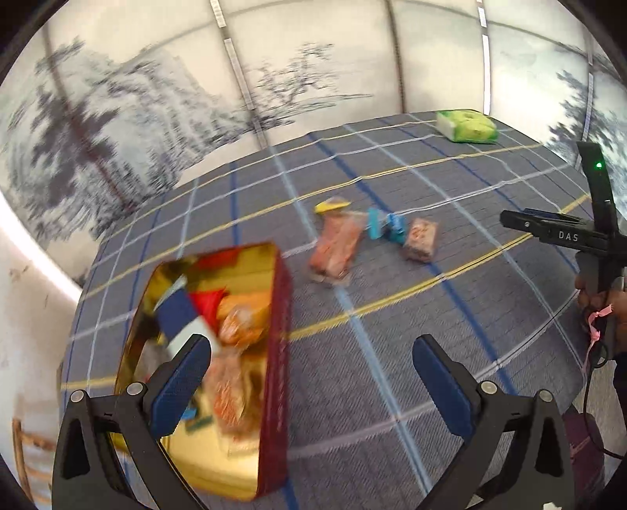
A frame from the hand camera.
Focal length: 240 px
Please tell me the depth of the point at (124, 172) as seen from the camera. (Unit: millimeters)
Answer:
529 millimeters
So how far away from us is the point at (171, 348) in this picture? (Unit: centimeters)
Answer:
20.9 centimeters
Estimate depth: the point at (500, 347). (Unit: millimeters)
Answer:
164 millimeters
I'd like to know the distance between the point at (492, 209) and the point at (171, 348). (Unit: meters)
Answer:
0.444 meters
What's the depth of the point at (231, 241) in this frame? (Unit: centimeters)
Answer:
33.8 centimeters
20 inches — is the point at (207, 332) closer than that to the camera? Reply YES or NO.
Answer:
YES
